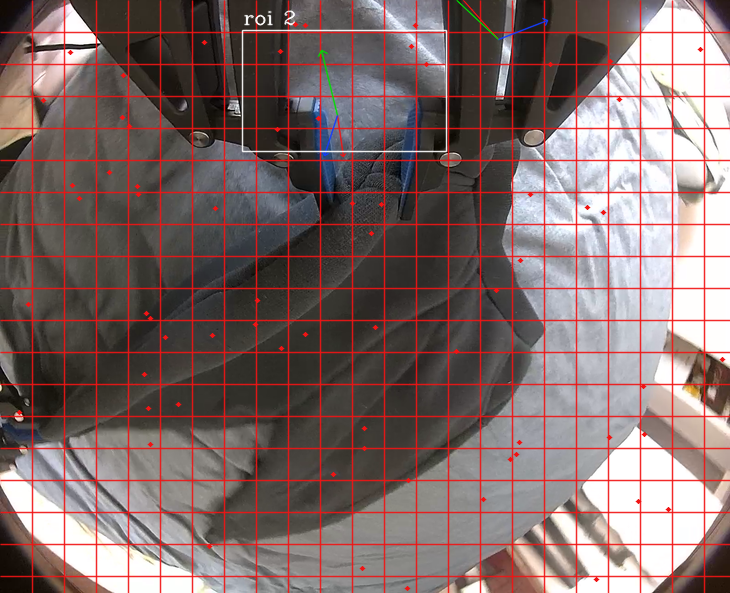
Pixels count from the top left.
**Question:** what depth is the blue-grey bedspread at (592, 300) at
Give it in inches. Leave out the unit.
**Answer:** 11.8

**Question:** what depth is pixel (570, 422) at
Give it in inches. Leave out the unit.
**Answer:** 15.8

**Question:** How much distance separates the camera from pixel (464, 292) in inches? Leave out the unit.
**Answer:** 8.3

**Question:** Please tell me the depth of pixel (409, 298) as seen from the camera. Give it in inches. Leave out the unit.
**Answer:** 7.5

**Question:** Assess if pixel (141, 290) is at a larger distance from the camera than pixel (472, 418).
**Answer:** Nope.

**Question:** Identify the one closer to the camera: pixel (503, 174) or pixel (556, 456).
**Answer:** pixel (503, 174)

